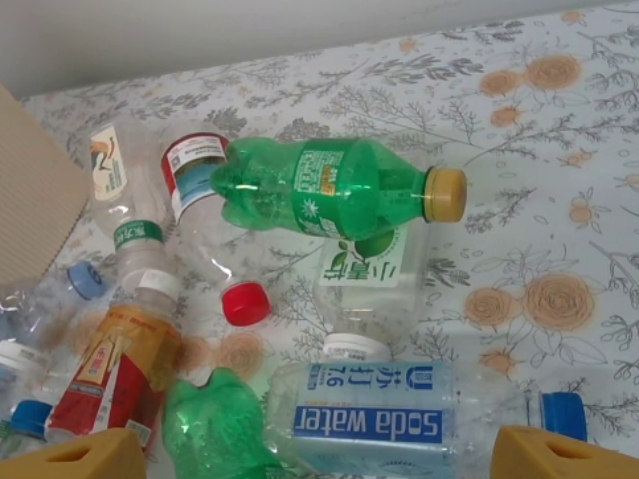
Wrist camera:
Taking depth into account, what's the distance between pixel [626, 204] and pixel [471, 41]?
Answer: 0.212 m.
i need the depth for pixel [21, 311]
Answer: 0.425 m.
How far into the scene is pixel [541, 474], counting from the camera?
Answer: 0.074 m.
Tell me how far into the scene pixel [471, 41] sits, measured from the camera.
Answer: 0.468 m.
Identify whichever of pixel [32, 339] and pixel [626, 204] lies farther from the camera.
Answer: Pixel [32, 339].
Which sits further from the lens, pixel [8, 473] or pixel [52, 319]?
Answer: Pixel [52, 319].
